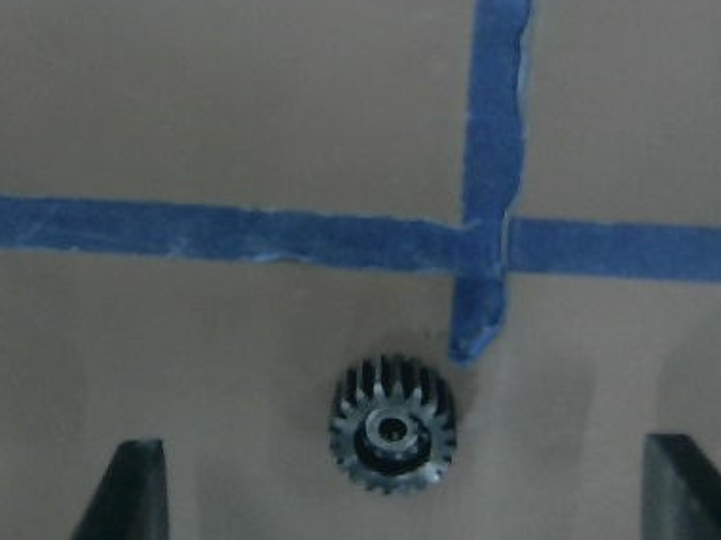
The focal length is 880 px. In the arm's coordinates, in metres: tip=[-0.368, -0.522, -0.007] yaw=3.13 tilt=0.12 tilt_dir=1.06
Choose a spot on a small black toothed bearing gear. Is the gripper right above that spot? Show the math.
Small black toothed bearing gear: pixel (391, 412)
Where the gripper would land: (399, 464)
Gap right in the image ≈ -0.001 m
Gap up in the image ≈ 0.014 m
Image right, in the arm's axes = (cos(yaw), sin(yaw)) = (cos(3.13), sin(3.13)) = (-1.000, 0.012)
Image up, in the arm's axes = (-sin(yaw), cos(yaw)) = (-0.012, -1.000)
Move = gap right × image right + gap up × image up = -0.001 × (-1.000, 0.012) + 0.014 × (-0.012, -1.000) = (0.001, -0.014) m
New position = tip + move = (-0.368, -0.522) + (0.001, -0.014) = (-0.367, -0.536) m
Length of the move = √(0.001² + (-0.014)²) = 0.014 m
Lined up (within 0.02 m)? 0.014 < 0.02, so yes
